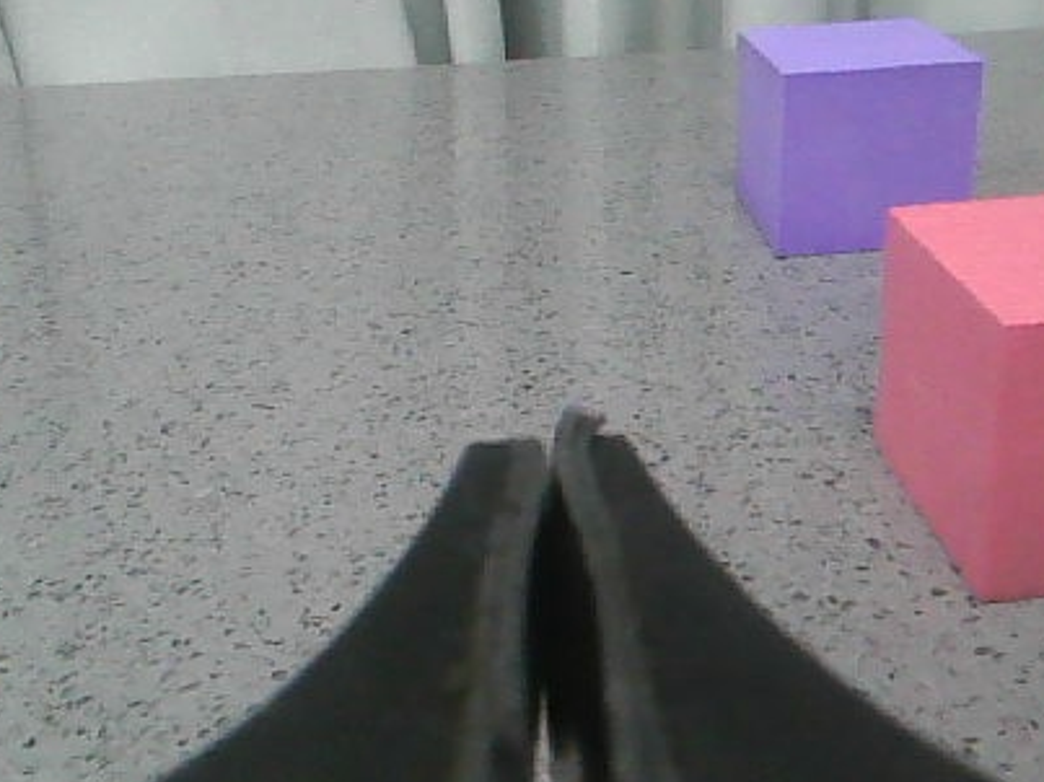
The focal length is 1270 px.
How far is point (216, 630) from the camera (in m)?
0.24
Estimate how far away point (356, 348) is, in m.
0.35
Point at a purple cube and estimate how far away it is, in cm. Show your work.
Location: (856, 110)
Edge pixels: (739, 137), (977, 137)
Size in the image = 977 − 739 = 238 px
Actual size ≈ 7.7 cm
Distance = focal length × actual size ÷ size in the image = 1270 × 7.7 ÷ 238 = 41.1 cm
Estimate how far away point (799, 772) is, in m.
0.07
